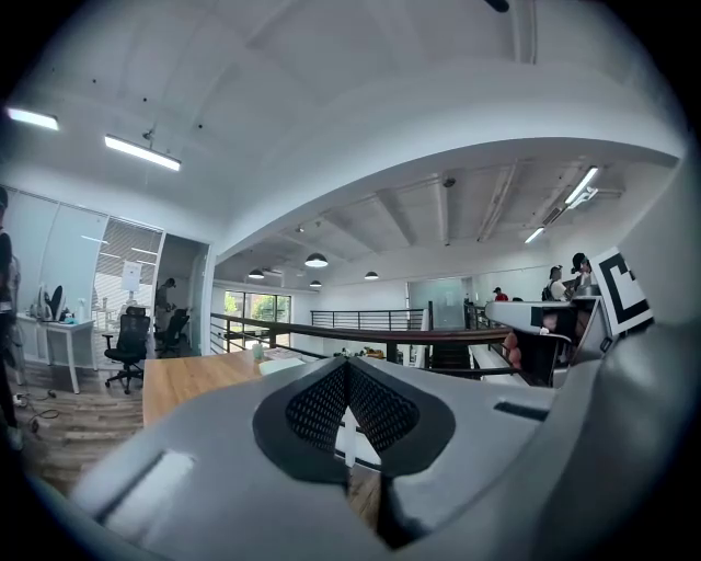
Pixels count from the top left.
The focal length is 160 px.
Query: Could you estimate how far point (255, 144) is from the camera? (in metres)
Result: Roughly 2.04 m
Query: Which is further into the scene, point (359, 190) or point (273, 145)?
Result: Point (273, 145)
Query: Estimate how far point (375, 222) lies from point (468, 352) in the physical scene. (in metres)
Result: Roughly 5.05 m
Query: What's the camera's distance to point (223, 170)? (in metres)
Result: Roughly 2.35 m
